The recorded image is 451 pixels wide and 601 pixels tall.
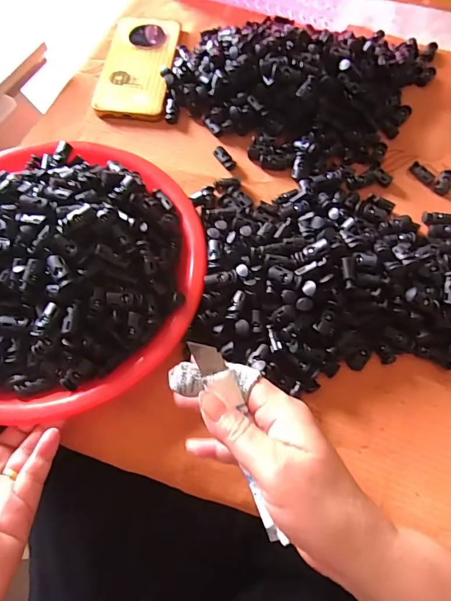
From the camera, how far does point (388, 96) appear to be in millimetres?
432

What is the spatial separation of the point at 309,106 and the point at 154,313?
0.846ft

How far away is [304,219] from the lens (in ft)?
1.176

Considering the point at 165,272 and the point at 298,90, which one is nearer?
the point at 165,272

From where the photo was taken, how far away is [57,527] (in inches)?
12.72

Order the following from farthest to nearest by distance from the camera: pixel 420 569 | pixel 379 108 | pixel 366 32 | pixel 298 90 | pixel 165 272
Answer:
pixel 366 32 > pixel 379 108 > pixel 298 90 > pixel 165 272 > pixel 420 569

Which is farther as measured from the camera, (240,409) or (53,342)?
(53,342)

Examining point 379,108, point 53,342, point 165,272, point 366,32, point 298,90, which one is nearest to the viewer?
point 53,342

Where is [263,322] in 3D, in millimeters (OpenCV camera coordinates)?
(31, 18, 321)

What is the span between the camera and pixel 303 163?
396 millimetres

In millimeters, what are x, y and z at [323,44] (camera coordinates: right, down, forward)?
(101, -263, 405)

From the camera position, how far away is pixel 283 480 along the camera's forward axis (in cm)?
19.7

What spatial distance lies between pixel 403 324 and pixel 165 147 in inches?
11.71

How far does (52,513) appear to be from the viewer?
32.6 cm

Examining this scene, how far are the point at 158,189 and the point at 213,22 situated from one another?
0.952ft

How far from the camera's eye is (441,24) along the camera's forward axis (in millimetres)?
497

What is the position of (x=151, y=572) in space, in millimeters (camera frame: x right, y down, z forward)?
(-59, 219, 318)

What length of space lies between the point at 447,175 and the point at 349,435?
11.05 inches

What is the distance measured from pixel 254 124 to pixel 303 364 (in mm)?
262

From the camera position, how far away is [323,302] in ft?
1.022

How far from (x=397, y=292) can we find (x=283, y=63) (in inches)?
9.81

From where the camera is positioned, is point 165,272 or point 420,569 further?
point 165,272

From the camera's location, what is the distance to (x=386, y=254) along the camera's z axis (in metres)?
0.335
